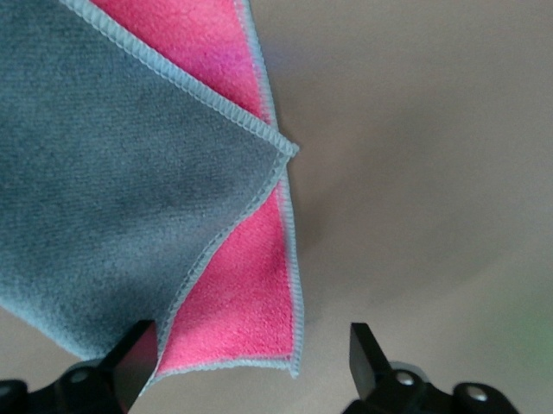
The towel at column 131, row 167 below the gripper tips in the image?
No.
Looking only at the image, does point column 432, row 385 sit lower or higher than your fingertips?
Lower.
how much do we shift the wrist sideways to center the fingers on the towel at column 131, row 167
1.8 inches left.
